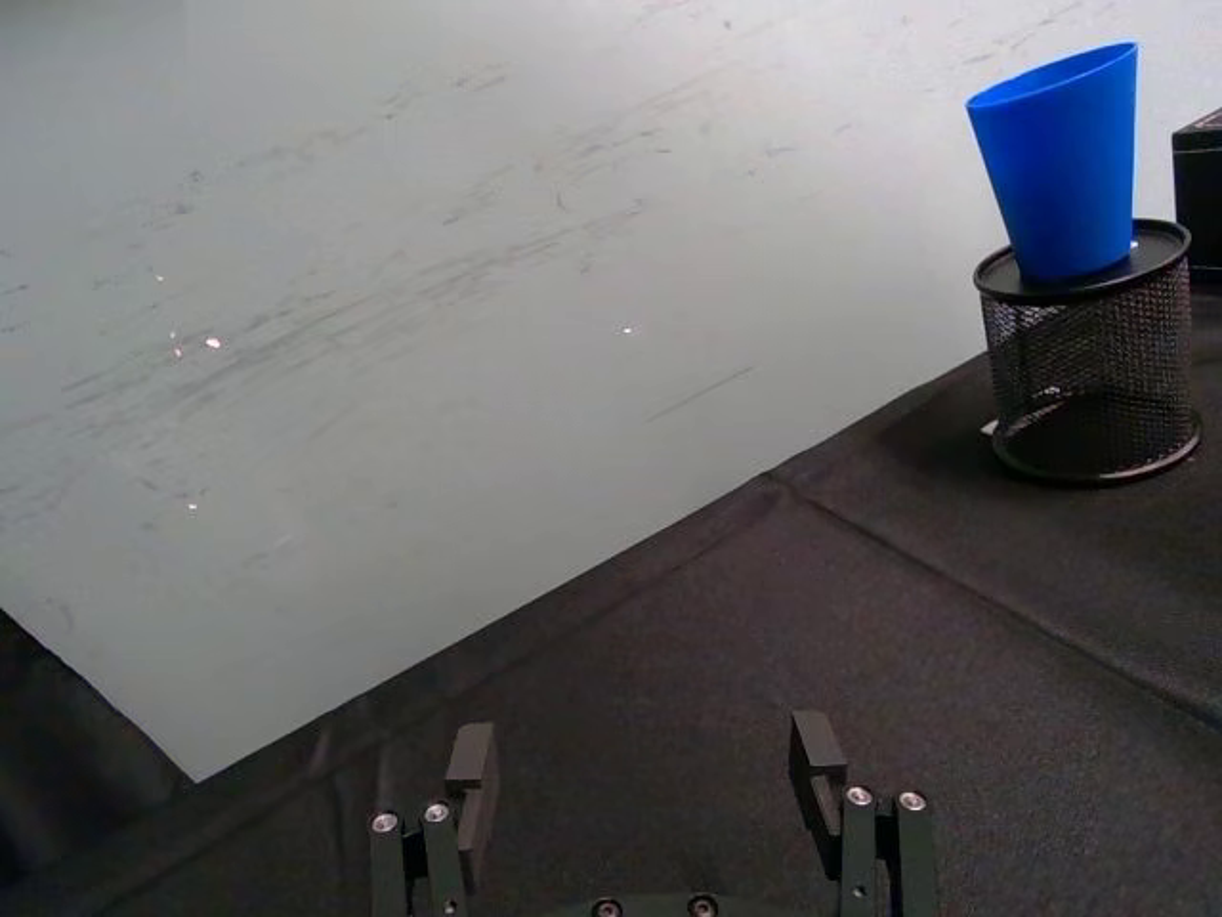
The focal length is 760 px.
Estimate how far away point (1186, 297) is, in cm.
32.1
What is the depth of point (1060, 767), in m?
0.241
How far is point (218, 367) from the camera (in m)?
0.600
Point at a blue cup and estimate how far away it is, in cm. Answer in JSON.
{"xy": [1054, 125], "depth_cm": 29.3}
